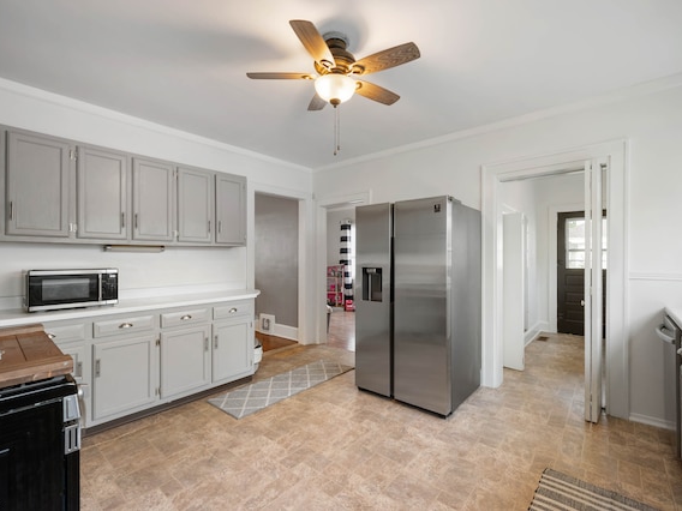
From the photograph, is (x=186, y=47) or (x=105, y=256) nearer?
(x=186, y=47)

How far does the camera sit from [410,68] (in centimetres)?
234

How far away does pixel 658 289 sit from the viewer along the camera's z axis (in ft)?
8.26

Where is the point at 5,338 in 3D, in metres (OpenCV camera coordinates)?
(-1.61, 0.40, 1.61)

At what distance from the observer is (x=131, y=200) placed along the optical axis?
291 centimetres

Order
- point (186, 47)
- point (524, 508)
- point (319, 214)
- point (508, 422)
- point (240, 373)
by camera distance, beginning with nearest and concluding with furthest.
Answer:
point (524, 508)
point (186, 47)
point (508, 422)
point (240, 373)
point (319, 214)

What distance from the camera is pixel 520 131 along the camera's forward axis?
3146mm

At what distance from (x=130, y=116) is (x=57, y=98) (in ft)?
1.72

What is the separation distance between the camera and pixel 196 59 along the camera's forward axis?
7.32ft

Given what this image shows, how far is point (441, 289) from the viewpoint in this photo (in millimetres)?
2745

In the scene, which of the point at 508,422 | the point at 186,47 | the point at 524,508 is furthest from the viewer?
the point at 508,422

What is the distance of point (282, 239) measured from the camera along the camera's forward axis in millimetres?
5477

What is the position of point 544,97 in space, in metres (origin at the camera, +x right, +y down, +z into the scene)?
(1.68, -1.30, 2.74)

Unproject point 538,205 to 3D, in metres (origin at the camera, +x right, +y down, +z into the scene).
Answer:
(3.35, -0.84, 5.65)

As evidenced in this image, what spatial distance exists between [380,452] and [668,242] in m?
2.61

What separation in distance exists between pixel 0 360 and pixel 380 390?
2.63 meters

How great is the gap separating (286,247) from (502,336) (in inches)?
132

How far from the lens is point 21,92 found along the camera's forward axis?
8.38ft

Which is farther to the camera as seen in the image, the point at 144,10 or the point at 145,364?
the point at 145,364

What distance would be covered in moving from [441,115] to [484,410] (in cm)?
266

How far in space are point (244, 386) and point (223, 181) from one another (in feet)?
7.05

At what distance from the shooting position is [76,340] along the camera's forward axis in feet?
7.76

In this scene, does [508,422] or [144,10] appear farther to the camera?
[508,422]
